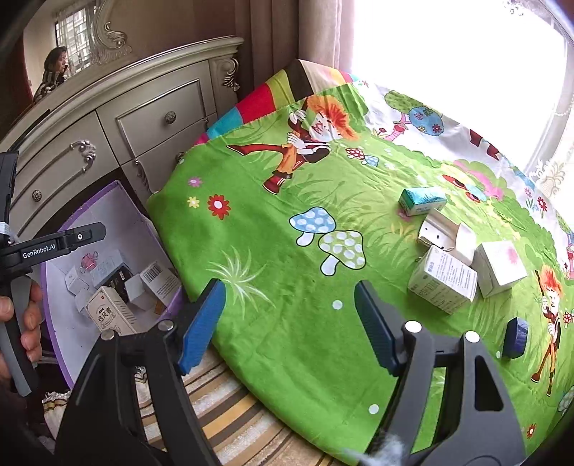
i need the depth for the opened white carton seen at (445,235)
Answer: 250 millimeters.
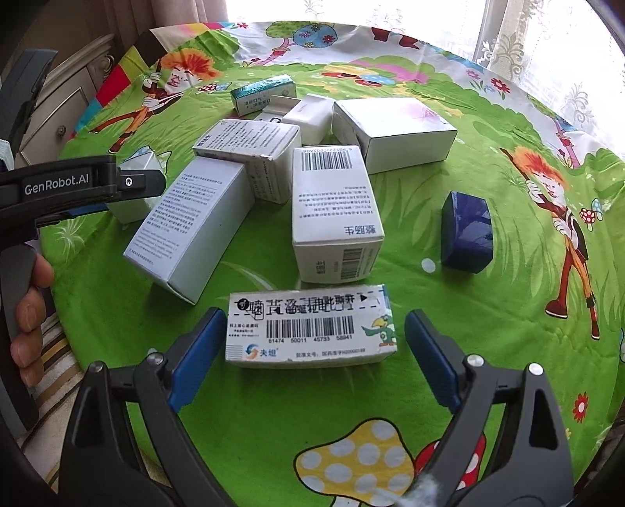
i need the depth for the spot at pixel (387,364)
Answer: 109 millimeters.
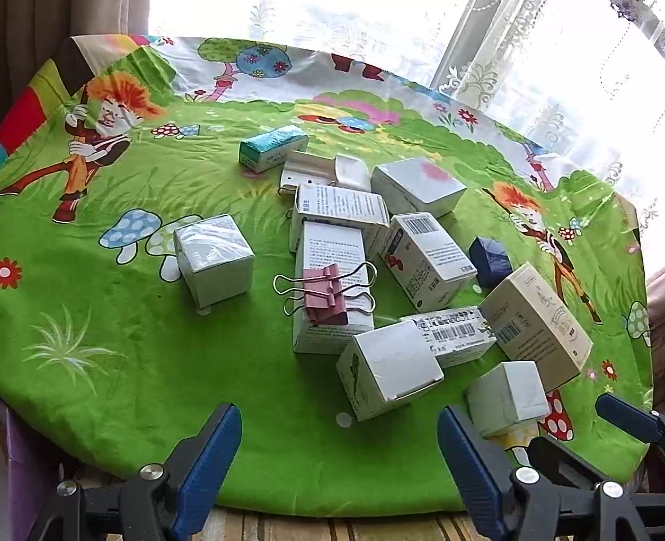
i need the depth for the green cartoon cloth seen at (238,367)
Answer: 182 millimeters.
